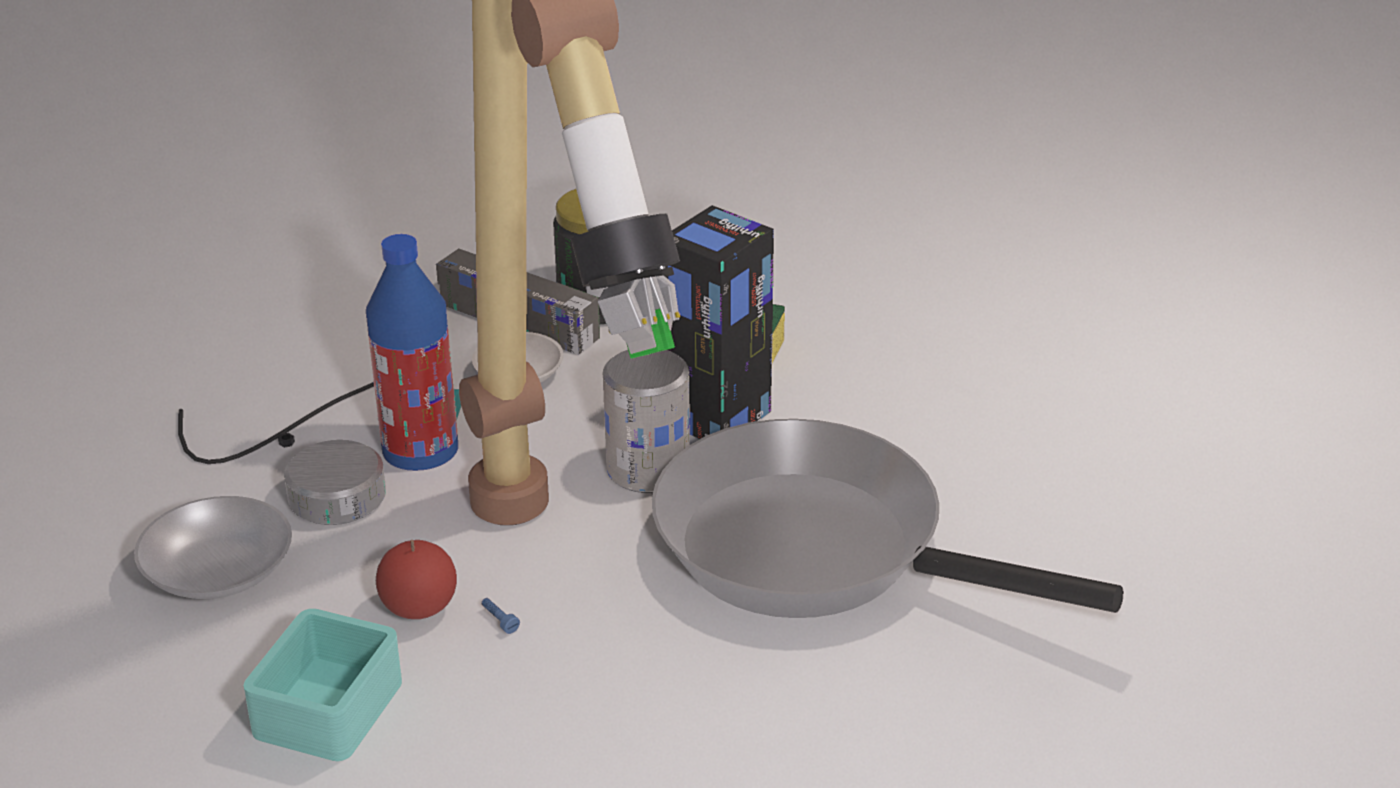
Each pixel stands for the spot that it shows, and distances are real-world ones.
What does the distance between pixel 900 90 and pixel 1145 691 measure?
3.436 feet

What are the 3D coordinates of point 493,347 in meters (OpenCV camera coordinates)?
(-0.167, -0.038, 1.665)

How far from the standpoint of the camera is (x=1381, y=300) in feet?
6.743

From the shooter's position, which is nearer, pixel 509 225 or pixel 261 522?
pixel 509 225

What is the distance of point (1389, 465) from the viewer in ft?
5.999

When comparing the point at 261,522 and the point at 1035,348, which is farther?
the point at 1035,348

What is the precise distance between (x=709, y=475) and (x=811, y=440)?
0.319ft

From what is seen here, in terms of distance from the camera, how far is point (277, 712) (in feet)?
5.009

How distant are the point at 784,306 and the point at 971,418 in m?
0.217

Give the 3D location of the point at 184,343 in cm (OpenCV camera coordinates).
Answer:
(-50.2, -4.9, 200.6)

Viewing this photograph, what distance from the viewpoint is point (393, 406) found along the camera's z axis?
1.796 metres

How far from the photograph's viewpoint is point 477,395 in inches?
66.77

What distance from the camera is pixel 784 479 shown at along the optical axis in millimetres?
1811

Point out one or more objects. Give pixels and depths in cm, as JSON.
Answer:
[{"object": "bowl", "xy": [213, 546], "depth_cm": 174.0}]

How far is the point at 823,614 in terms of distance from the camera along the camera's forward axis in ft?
5.456

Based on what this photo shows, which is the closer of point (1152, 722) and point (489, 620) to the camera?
point (1152, 722)

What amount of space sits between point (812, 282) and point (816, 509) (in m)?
0.381

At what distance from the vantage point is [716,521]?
1.763 meters
